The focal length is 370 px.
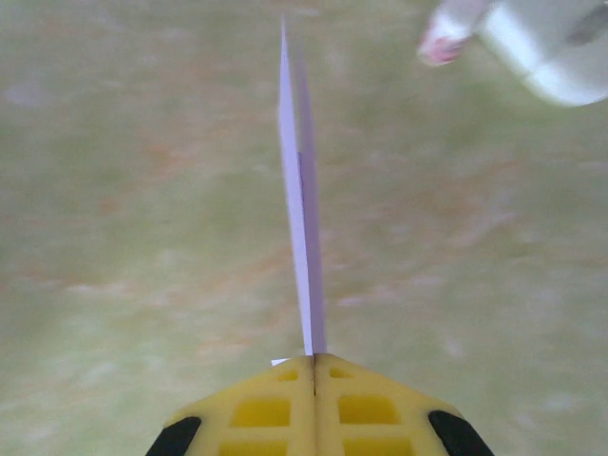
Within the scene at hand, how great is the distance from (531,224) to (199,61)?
26.8 cm

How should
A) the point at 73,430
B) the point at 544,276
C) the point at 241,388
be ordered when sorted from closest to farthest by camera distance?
the point at 241,388, the point at 73,430, the point at 544,276

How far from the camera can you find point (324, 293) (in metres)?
0.247

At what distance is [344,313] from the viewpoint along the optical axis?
246 mm

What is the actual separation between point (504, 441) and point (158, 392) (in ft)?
0.738

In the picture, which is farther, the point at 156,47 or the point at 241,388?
the point at 156,47

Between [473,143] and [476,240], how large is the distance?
0.072 meters

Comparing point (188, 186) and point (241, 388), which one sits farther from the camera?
point (188, 186)

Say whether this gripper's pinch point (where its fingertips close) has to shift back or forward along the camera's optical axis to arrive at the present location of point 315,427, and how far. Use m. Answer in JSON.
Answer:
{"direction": "back", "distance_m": 0.033}

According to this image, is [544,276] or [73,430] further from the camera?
[544,276]

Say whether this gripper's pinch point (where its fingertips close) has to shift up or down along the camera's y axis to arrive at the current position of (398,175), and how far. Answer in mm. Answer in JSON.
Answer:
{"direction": "up", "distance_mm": 74}

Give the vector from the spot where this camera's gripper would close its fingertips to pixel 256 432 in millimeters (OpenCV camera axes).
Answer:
(-10, -3, -33)

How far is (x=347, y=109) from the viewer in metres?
0.270

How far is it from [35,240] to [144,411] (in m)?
0.135

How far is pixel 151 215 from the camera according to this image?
0.252m

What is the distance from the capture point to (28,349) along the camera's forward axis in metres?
0.235

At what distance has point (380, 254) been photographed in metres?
0.254

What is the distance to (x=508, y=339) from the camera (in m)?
0.247

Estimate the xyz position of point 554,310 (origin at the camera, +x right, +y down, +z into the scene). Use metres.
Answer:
(0.170, 0.056, 0.251)

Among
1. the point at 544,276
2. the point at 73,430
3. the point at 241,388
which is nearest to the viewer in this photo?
the point at 241,388

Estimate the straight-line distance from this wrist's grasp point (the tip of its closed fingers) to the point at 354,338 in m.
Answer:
0.158

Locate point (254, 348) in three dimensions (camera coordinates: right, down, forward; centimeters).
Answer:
(-3.4, 7.8, 24.0)

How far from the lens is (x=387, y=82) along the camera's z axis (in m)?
0.275

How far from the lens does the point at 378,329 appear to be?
0.804 feet

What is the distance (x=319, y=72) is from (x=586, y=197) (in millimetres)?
215

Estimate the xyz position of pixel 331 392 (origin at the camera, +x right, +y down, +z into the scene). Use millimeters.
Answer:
(5, 32, 71)

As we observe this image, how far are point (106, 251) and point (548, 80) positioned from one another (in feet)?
1.095
